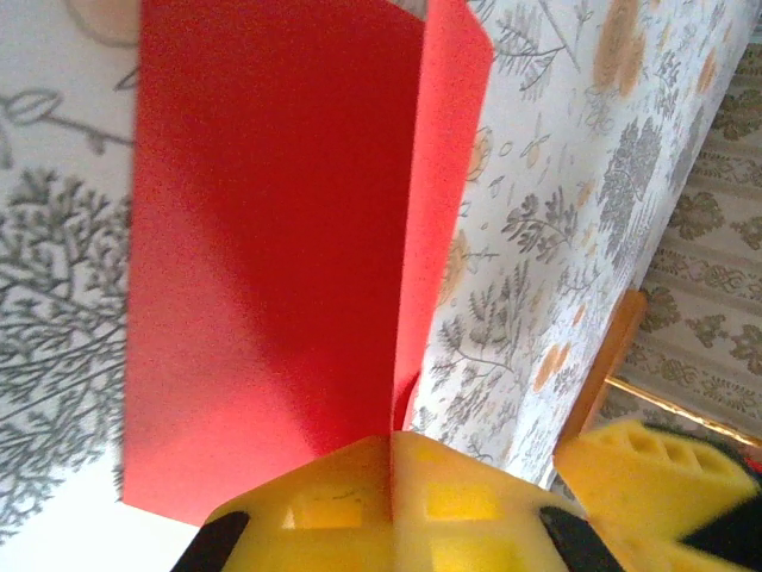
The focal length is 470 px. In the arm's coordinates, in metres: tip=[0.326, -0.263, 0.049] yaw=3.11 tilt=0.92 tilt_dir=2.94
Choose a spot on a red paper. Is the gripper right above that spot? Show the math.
Red paper: pixel (276, 344)
Going straight down, the gripper lands at: (298, 395)
Offset right in the picture ≈ -0.002 m
Offset up in the picture ≈ 0.016 m
Picture right, in the arm's axes = (cos(yaw), sin(yaw)) = (cos(3.11), sin(3.11)) = (-1.000, 0.032)
Picture up, in the arm's axes = (-sin(yaw), cos(yaw)) = (-0.032, -1.000)
Move = offset right * picture right + offset up * picture up = -0.002 * (-1.000, 0.032) + 0.016 * (-0.032, -1.000) = (0.001, -0.016) m
New position = tip + move = (0.326, -0.263) + (0.001, -0.016) = (0.327, -0.279) m
Length of the move = sqrt(0.001^2 + (-0.016)^2) = 0.016 m
Lined up (within 0.02 m)? 0.016 < 0.02, so yes
